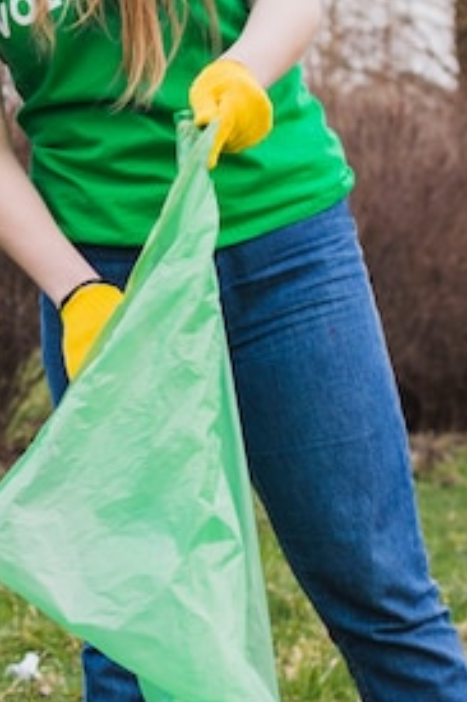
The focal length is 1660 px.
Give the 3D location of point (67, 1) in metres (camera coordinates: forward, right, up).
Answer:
(2.08, -0.21, 0.44)

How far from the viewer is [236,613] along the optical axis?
6.14 feet

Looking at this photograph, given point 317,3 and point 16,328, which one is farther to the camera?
point 16,328

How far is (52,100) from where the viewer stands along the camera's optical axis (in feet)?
7.17

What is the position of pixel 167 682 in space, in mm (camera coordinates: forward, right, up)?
(1819, -73, -362)

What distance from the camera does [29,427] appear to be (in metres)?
7.59

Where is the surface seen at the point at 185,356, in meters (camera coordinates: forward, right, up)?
(1.99, -0.06, -0.01)

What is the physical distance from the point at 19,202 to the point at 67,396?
33 centimetres

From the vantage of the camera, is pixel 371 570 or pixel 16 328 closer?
pixel 371 570

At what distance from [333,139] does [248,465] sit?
0.46 metres

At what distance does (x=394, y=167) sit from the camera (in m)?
8.70

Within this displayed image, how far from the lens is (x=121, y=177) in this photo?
7.17 ft

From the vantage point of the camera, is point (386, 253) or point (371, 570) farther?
point (386, 253)

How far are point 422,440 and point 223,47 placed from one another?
6826mm

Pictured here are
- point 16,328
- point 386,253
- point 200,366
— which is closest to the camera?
point 200,366

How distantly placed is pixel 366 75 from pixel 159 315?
32.4ft

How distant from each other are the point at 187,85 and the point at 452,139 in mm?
7136

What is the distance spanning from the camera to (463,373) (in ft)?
30.0

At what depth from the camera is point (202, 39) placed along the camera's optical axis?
2155mm

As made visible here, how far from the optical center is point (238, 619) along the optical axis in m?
1.87

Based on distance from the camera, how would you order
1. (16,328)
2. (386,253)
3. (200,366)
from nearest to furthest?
(200,366) < (16,328) < (386,253)

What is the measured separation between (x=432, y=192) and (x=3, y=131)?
658 centimetres

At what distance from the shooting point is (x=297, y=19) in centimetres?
207
